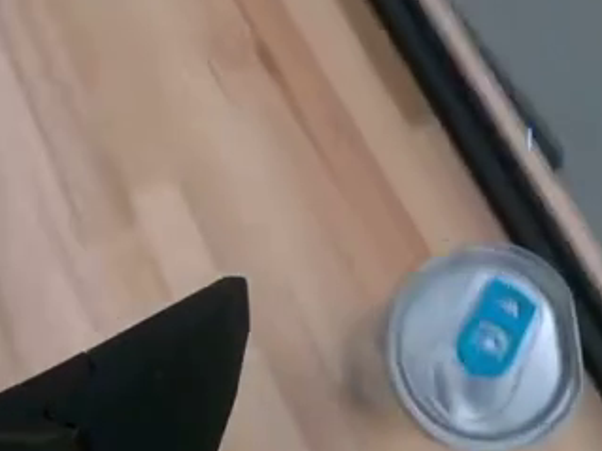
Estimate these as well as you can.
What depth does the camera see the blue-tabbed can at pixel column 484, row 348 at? 16 cm.
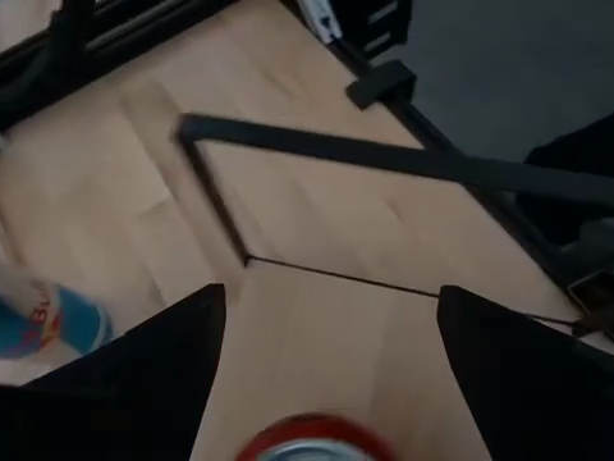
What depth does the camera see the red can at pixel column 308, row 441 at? 12 cm.
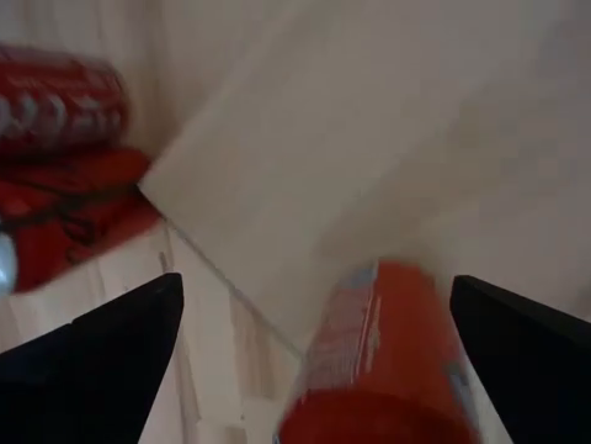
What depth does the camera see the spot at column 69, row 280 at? 33 cm.
